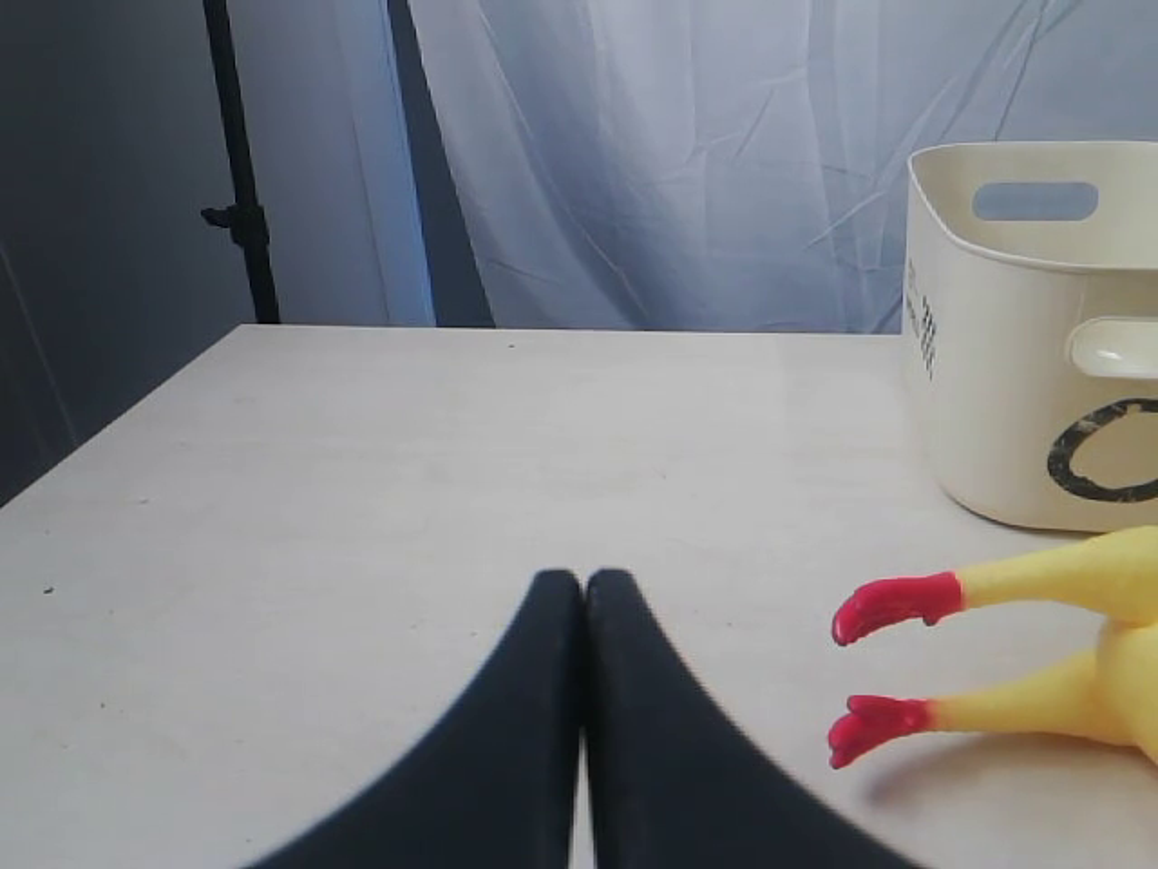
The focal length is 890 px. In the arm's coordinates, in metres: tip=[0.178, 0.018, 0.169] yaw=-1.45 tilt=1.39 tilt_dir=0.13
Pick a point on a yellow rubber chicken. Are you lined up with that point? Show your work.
Yellow rubber chicken: pixel (1099, 696)
Spot straight below the gripper: below the image
Offset right in the image ≈ 0.176 m
Offset up in the image ≈ 0.131 m
Image right, in the arm's axes = (cos(yaw), sin(yaw)) = (cos(-1.45), sin(-1.45)) = (0.121, -0.993)
Image up, in the arm's axes = (-sin(yaw), cos(yaw)) = (0.993, 0.121)
Move = offset right * image right + offset up * image up = 0.176 * (0.121, -0.993) + 0.131 * (0.993, 0.121) = (0.151, -0.159) m
Target = tip + move = (0.178, 0.018) + (0.151, -0.159) = (0.329, -0.141) m
Length of the move = sqrt(0.151^2 + (-0.159)^2) = 0.219 m
Lined up (within 0.02 m)? 0.219 >= 0.02, so no
